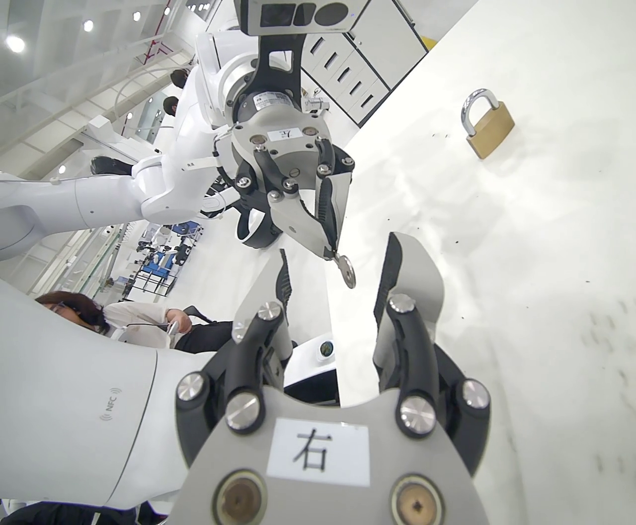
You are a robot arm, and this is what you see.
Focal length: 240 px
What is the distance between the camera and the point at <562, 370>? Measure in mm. The point at <562, 370> is at a depth of 130 millimetres.
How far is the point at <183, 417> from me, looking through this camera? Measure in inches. The distance from the camera to the point at <183, 417> is 2.3 inches.
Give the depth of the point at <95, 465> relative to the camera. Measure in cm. From the viewpoint of this photo, the point at <95, 465> is 24.5 centimetres away.
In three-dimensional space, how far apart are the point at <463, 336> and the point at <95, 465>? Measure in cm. Between the point at <463, 336> and the point at <95, 465>, the distance is 43.8 centimetres.
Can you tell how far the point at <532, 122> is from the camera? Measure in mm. The z-distance from the camera to the point at <532, 122> is 211 millimetres.
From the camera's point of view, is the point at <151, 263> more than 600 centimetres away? no
